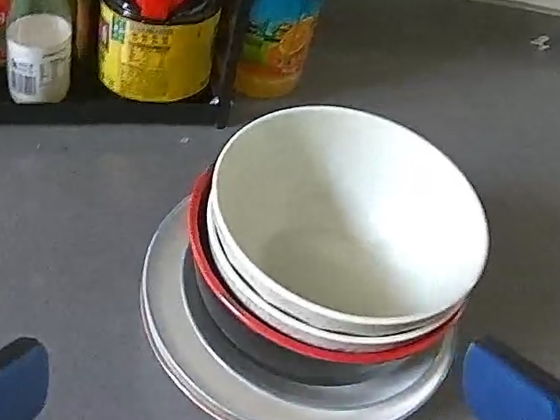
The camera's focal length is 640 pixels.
Tell me whether the white bowl at (334, 209) is left or right of the red-rimmed bowl at (204, 267) in the image. Right.
So the gripper opens to 20 cm. Is the white bowl at (334, 209) too wide for it? No.
